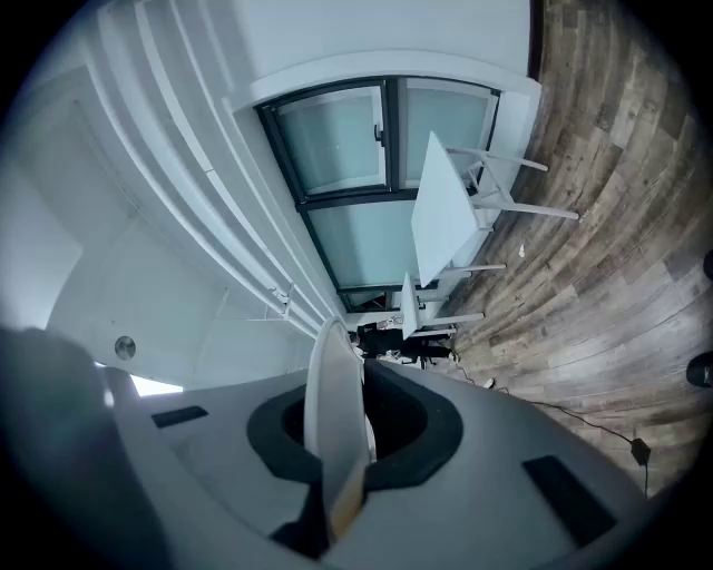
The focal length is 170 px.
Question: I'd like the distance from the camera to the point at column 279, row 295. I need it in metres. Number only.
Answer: 1.628

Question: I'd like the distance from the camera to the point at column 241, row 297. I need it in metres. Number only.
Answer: 2.224

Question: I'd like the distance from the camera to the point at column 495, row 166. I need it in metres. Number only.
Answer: 0.549

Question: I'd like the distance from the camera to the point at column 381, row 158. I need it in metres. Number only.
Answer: 1.124

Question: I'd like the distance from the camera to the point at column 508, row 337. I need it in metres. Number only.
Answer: 1.052

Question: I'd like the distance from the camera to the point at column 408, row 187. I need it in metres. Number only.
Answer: 1.312

